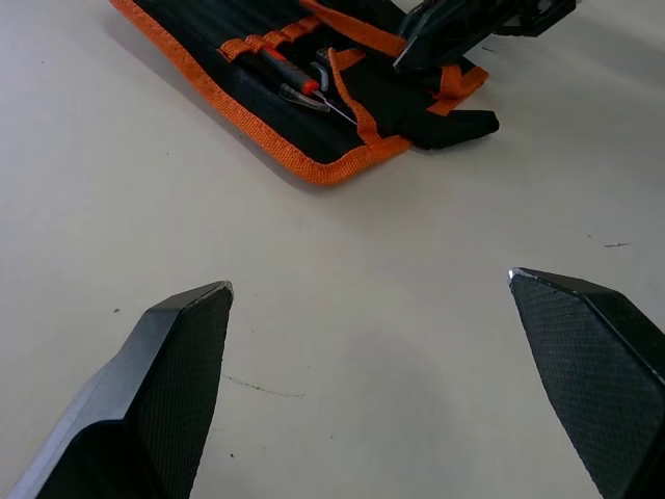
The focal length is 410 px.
(1) Between the surface at (372, 49) and the surface at (317, 312), how far is it?
Solution: about 157 millimetres
(2) camera to the red-orange handle at (288, 71) distance pls
Solution: about 206 millimetres
(3) The surface at (9, 304) nearer to the lens than the surface at (372, 49)?
Solution: yes
(4) distance camera the surface at (333, 481)
Solution: about 125 millimetres
(5) Range to the surface at (413, 455)?
Solution: about 132 millimetres
(6) How far back from the lens is the surface at (428, 473)?
Solution: about 130 millimetres
(7) Measure how far the surface at (333, 481) and the red-orange handle at (288, 71) are from each other.
Solution: about 182 millimetres
